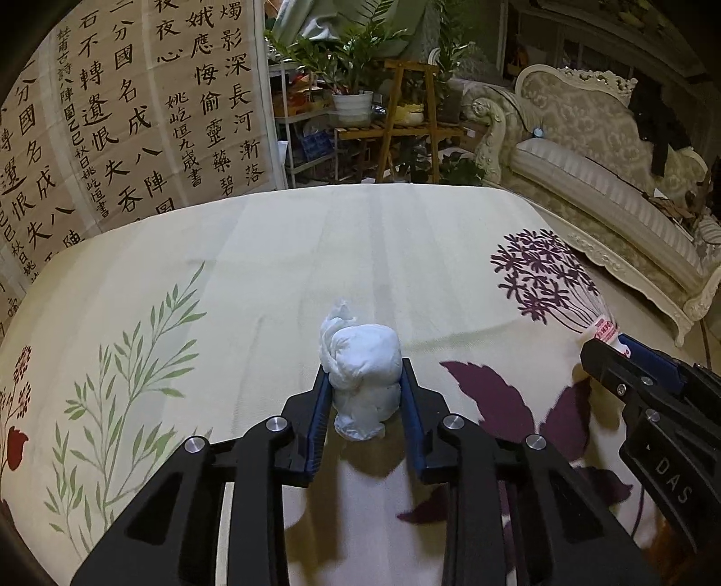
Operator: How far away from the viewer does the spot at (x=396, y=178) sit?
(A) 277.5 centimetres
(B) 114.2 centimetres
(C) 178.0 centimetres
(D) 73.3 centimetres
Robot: B
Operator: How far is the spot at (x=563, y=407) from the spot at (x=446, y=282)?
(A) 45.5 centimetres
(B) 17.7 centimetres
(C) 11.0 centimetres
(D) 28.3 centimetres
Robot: C
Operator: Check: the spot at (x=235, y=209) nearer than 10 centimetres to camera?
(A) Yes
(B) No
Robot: B
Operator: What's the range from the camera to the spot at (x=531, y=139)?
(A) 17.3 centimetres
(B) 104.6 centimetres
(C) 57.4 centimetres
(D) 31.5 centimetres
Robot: B
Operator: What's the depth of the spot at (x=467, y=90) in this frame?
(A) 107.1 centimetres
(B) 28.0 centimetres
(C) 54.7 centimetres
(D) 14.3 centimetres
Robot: A
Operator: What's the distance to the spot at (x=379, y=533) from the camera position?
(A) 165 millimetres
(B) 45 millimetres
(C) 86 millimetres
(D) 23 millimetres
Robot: C
